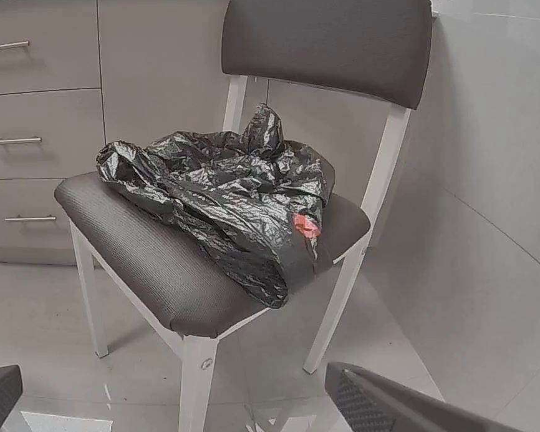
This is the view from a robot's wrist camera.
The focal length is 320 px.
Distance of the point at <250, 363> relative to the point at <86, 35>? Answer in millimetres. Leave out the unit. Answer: 833
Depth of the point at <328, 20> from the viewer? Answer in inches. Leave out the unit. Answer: 18.3
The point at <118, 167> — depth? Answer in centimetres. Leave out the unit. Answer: 41.6
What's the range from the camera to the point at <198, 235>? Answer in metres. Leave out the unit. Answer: 0.314
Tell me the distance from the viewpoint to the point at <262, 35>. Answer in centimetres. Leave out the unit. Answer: 54.2
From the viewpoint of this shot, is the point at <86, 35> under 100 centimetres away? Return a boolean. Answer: True
